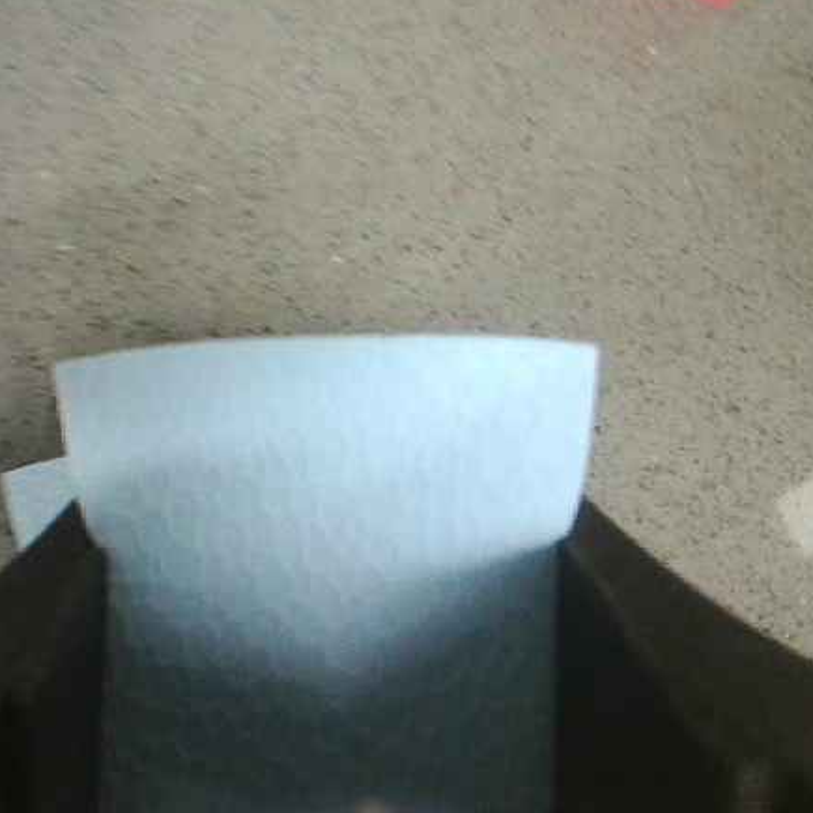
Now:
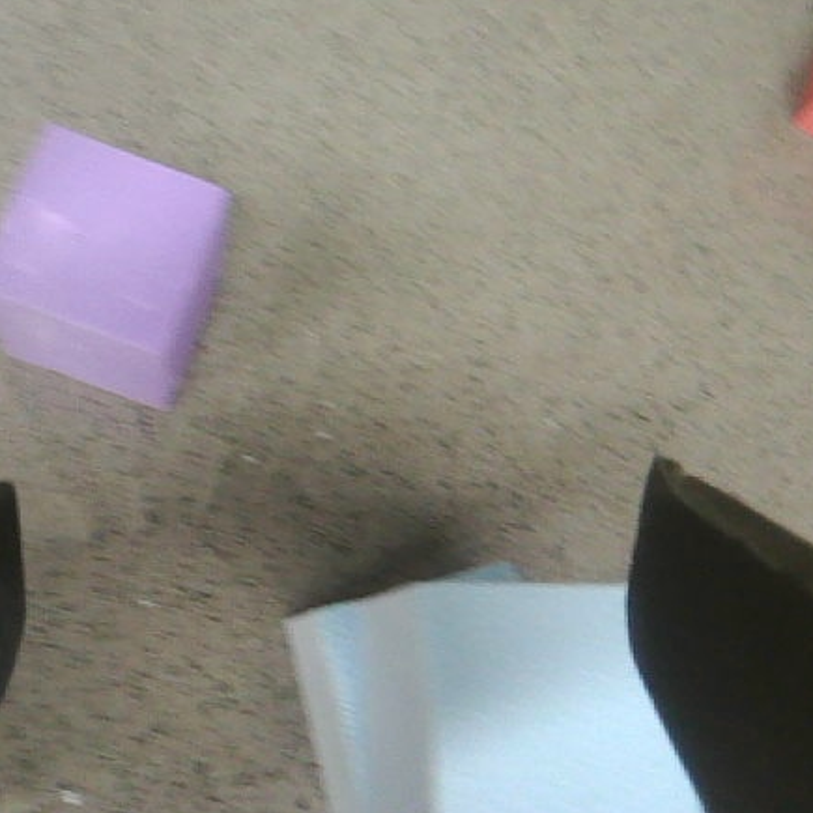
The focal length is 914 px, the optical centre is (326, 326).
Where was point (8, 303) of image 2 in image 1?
out of view
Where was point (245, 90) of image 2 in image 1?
out of view
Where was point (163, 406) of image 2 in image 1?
out of view
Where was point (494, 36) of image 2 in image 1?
out of view
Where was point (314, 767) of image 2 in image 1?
hidden
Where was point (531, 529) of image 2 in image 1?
hidden
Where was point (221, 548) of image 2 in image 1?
out of view
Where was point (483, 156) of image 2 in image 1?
out of view
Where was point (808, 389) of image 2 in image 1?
[617, 218]
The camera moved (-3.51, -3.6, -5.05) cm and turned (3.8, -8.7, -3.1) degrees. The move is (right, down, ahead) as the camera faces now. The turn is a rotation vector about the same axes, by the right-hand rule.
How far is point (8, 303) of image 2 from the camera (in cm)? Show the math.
In image 1: out of view, so can't triangulate
Depth by eye: about 26.8 cm
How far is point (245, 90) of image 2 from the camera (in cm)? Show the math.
In image 1: out of view, so can't triangulate
Depth by eye: about 37.5 cm
